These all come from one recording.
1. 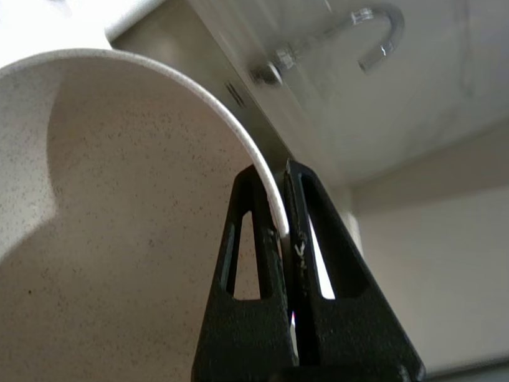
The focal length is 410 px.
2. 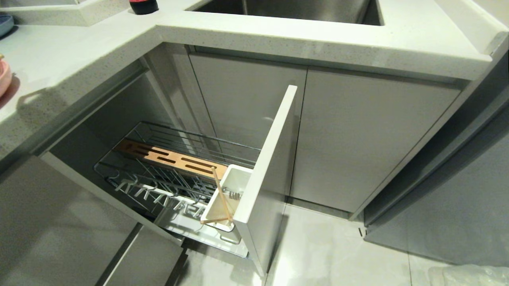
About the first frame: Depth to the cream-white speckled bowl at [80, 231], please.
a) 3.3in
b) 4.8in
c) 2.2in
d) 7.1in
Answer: d) 7.1in
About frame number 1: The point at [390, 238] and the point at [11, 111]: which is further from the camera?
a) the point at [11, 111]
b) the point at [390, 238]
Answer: b) the point at [390, 238]
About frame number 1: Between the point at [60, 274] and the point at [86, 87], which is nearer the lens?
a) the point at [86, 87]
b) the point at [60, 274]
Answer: a) the point at [86, 87]
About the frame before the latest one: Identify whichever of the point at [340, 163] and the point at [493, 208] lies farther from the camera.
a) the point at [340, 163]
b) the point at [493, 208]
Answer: a) the point at [340, 163]
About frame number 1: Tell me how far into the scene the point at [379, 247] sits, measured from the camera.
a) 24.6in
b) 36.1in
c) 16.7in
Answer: b) 36.1in
